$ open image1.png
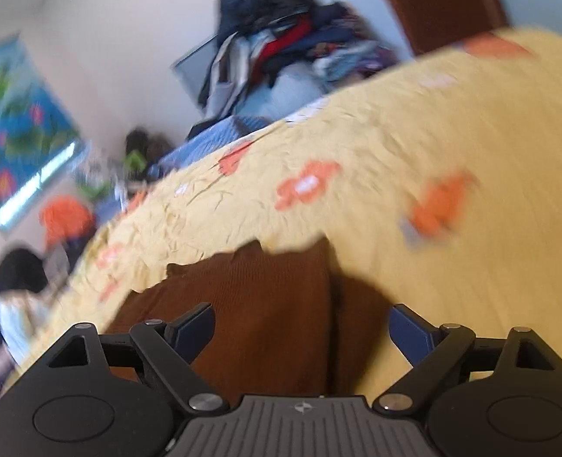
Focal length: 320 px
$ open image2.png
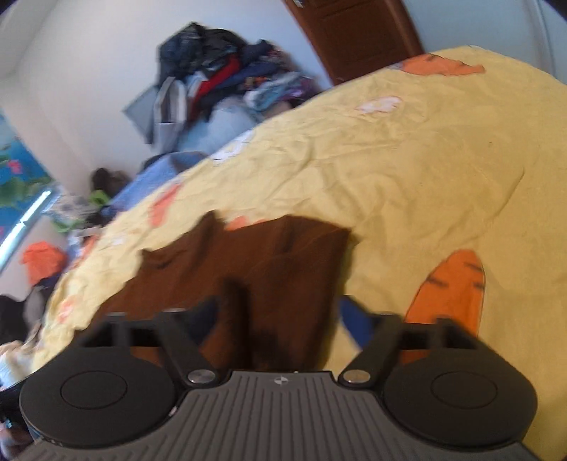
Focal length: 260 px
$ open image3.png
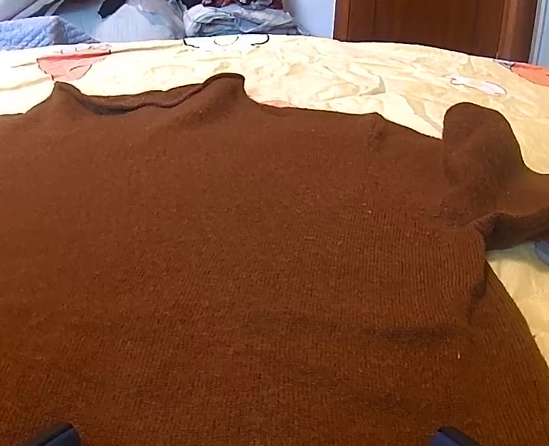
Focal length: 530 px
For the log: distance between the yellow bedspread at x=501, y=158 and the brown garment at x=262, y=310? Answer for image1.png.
0.253 m.

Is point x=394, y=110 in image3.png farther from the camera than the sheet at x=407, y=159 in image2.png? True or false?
True.

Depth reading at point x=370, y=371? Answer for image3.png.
0.159 m.

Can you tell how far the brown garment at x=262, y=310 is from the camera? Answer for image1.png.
0.273 m.

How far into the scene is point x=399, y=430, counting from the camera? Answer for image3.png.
0.140 m.

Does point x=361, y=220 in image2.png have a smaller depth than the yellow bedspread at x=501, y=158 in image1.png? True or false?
True.

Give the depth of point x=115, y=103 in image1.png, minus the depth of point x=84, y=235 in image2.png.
1.976 m.

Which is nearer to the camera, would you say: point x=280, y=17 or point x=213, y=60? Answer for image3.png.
Point x=213, y=60.

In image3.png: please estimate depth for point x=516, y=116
0.430 m.

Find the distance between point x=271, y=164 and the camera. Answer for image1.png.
0.533 m.

